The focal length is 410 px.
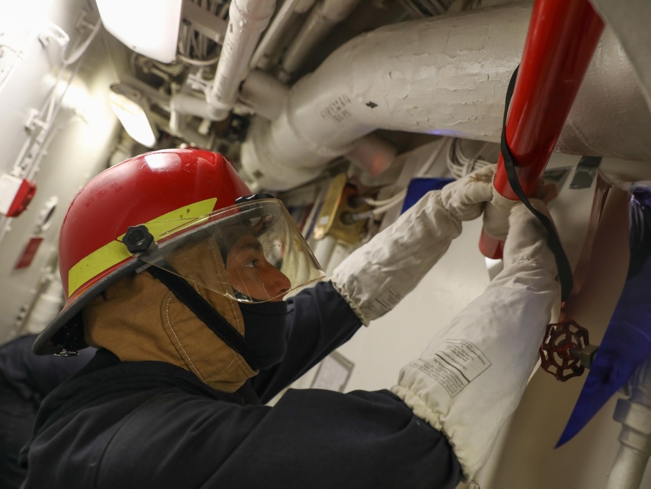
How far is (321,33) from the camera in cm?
141

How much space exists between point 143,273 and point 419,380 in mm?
579

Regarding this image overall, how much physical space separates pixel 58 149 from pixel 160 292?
1.52m

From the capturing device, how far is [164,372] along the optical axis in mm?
743

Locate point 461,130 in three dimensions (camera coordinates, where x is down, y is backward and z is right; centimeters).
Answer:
(-26, -91, 31)

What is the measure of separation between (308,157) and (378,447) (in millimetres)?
1399

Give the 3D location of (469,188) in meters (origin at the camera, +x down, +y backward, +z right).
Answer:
(-0.12, -0.84, 0.30)

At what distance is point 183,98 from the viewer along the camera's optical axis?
2.00 meters

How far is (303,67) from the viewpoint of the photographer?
1.75 m

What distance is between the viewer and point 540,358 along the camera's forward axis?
771 mm

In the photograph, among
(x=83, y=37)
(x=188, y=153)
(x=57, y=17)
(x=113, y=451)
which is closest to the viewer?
(x=113, y=451)

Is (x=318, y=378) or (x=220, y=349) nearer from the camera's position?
(x=220, y=349)

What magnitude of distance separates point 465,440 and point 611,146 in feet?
1.67

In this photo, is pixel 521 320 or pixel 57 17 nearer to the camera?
pixel 521 320

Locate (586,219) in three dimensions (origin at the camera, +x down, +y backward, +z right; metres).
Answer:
(-0.05, -0.82, 0.54)

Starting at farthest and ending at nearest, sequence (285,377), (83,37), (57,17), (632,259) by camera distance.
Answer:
(83,37) → (57,17) → (285,377) → (632,259)

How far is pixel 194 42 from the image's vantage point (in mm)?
1686

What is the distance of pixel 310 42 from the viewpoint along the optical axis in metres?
1.47

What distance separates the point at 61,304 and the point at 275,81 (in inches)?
79.4

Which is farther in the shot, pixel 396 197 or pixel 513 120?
pixel 396 197

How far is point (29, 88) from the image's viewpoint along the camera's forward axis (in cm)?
136

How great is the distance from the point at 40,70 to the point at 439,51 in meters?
1.32

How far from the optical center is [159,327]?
31.3 inches
